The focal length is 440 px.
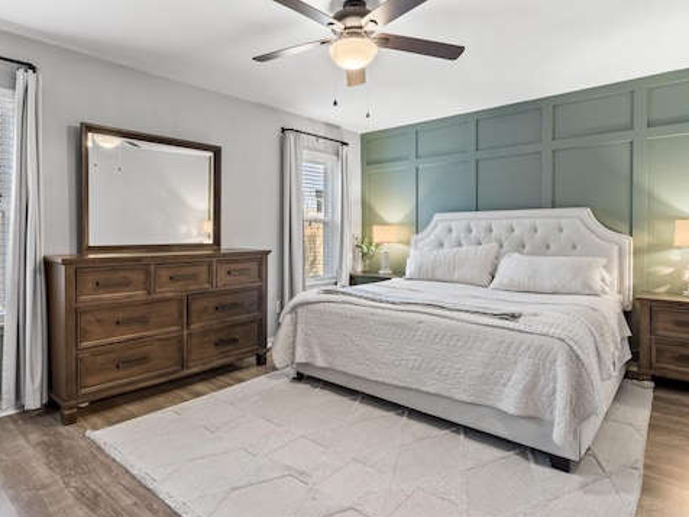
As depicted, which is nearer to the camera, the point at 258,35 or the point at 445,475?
the point at 445,475

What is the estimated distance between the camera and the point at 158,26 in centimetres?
276

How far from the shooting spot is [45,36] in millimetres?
2807

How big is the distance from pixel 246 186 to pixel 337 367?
7.10ft

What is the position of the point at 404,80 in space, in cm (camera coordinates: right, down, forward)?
(53, -161, 391)

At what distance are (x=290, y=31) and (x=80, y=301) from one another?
2280mm

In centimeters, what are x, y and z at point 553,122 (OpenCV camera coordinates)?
(206, -136, 447)

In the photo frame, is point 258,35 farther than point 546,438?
Yes

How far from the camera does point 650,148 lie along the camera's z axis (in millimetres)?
4013

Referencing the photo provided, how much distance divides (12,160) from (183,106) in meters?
1.49

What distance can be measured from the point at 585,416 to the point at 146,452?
7.53 feet

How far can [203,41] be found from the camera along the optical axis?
301 centimetres

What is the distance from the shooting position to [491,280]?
4.35 meters

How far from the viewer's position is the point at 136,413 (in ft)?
9.50

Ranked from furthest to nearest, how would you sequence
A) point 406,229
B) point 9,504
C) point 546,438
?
point 406,229 > point 546,438 > point 9,504

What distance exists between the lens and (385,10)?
2.17 metres

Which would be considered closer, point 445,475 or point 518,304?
point 445,475

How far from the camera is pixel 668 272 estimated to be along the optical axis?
158 inches

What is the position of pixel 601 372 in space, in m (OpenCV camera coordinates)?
(1.42, 0.63, 2.59)

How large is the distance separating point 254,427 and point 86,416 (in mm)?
1179

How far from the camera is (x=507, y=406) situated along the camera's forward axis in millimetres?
2448

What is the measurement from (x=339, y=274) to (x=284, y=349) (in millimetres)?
2129

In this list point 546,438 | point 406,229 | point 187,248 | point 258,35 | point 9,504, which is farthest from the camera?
point 406,229
